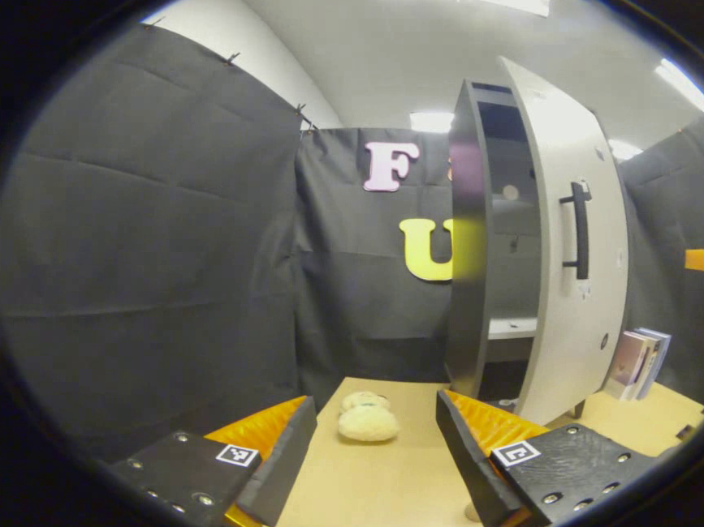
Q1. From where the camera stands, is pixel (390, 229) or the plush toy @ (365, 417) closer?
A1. The plush toy @ (365, 417)

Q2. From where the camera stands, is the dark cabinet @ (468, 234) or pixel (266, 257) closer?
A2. The dark cabinet @ (468, 234)

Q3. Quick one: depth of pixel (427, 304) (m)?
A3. 0.914 m

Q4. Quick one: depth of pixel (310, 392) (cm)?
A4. 96.2 cm

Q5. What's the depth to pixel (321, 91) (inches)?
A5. 75.4 in

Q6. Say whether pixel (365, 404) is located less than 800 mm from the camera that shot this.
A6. Yes

